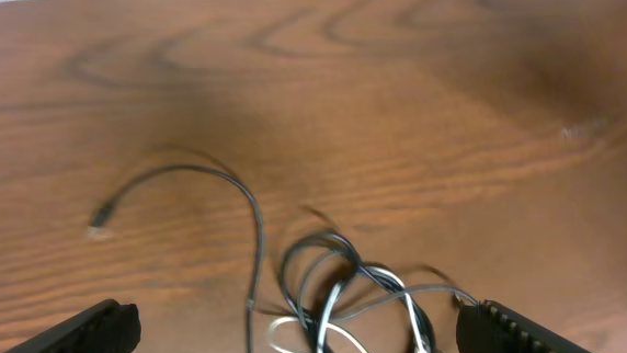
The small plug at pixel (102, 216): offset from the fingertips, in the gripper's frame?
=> Left by 18.5 cm / down by 9.1 cm / forward by 21.8 cm
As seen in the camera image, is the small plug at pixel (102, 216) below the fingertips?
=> No
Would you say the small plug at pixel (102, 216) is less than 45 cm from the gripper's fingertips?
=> Yes
